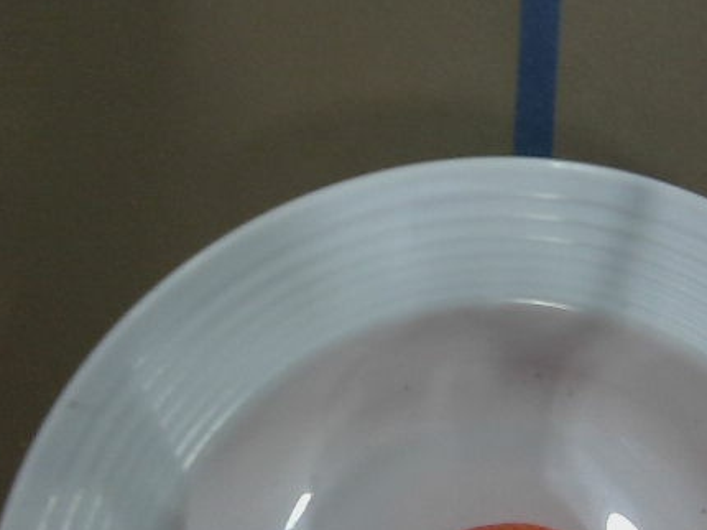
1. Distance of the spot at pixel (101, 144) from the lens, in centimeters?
19cm
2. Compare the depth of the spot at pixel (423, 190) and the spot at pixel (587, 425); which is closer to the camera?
the spot at pixel (423, 190)
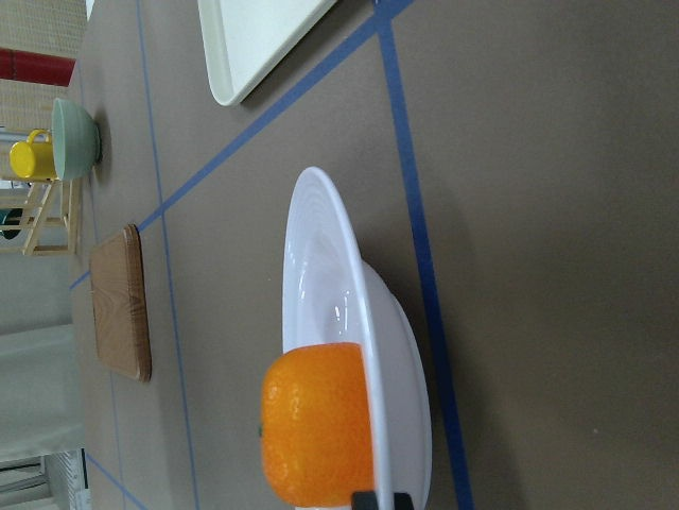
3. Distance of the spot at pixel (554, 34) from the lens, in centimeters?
18cm
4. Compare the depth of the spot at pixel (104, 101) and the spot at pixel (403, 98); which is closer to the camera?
the spot at pixel (403, 98)
